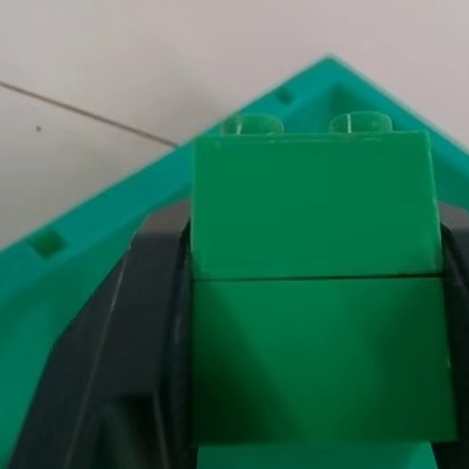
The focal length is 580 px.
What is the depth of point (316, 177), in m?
0.08
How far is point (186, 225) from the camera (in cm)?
8.2
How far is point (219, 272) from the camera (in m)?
0.07
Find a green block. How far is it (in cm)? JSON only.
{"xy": [301, 361], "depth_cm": 7.2}
